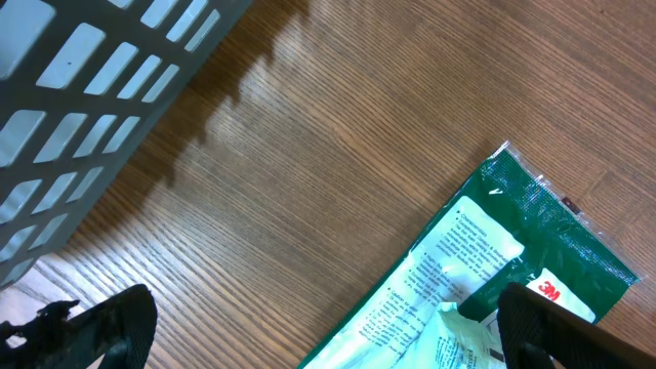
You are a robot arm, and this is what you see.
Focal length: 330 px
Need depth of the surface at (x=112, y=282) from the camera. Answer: 24.6 centimeters
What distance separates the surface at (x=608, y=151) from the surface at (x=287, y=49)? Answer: 23.1 centimeters
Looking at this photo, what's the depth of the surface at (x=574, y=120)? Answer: 22.5 centimeters
